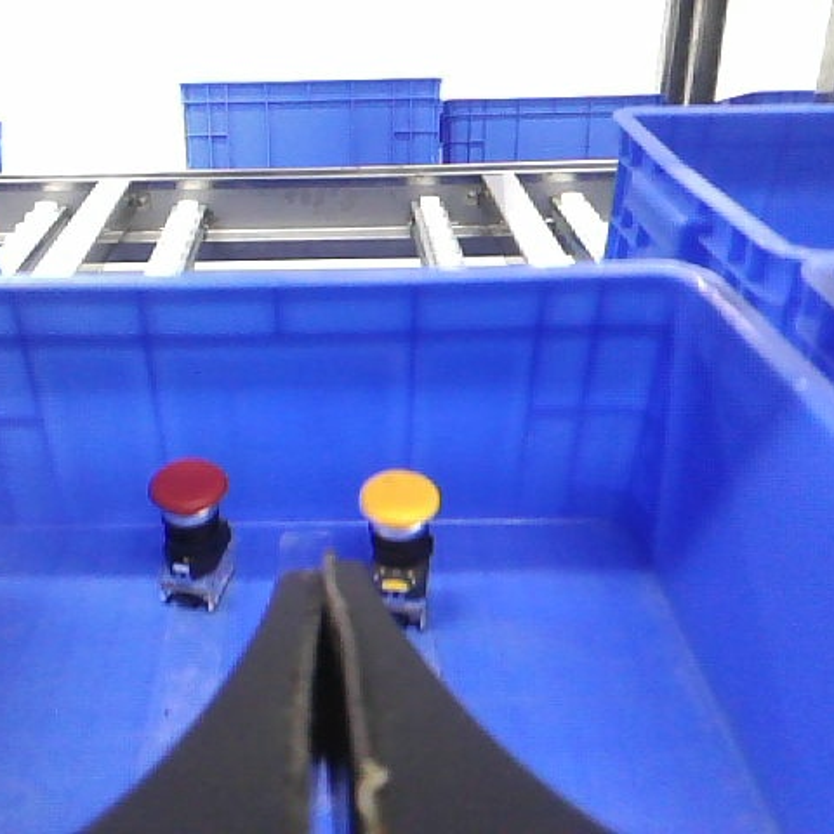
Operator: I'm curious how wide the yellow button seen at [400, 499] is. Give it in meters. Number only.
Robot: 0.04
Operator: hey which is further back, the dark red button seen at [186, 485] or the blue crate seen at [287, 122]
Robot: blue crate
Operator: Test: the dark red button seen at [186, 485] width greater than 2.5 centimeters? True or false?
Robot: True.
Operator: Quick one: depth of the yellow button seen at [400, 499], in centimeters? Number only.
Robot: 41
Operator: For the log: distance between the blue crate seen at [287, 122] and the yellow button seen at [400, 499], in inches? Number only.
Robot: 46
